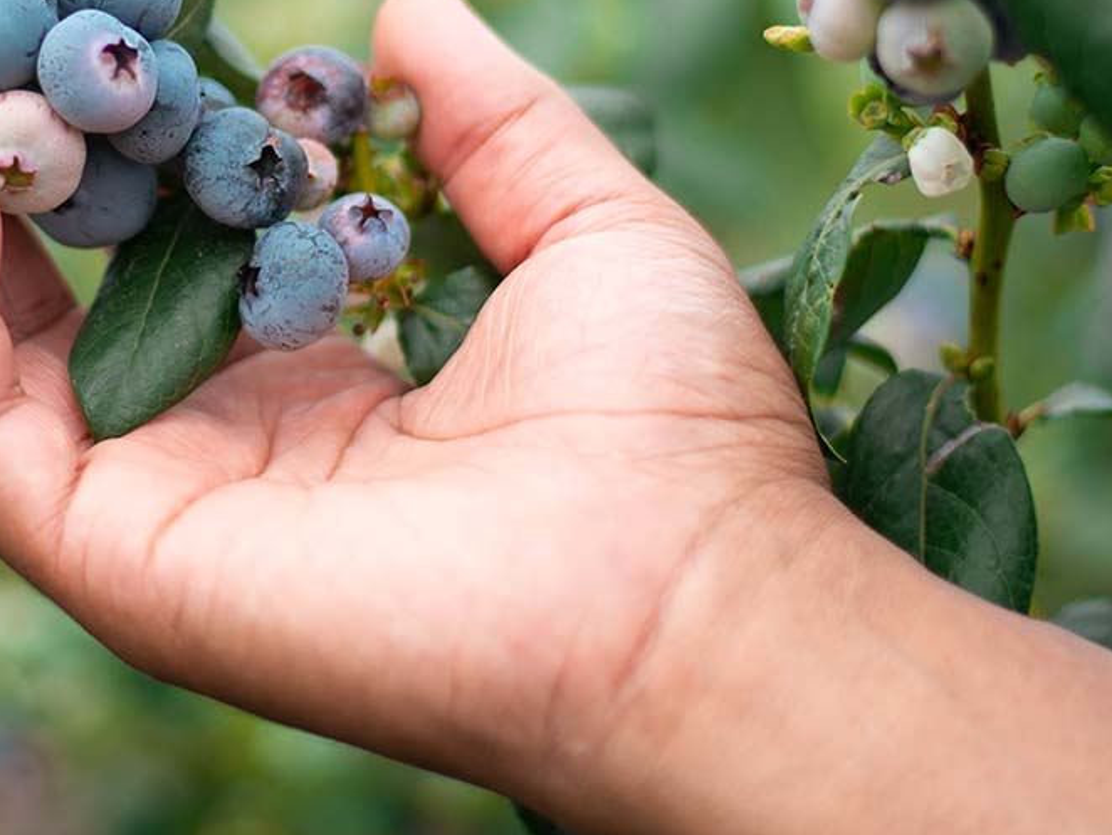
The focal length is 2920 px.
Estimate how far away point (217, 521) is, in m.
0.346
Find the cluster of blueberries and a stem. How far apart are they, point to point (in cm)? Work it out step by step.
Cluster of blueberries: pixel (150, 111), depth: about 34.6 cm
Stem: pixel (988, 259), depth: about 34.8 cm
Difference in the image plane: about 10.1 cm
Depth difference = 34.8 - 34.6 = 0.2 cm
Straight-line distance = sqrt(difference in the image plane^2 + depth difference^2) = sqrt(10.1^2 + 0.2^2) = 10.1 cm
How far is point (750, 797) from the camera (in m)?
0.327
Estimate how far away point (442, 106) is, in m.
0.399
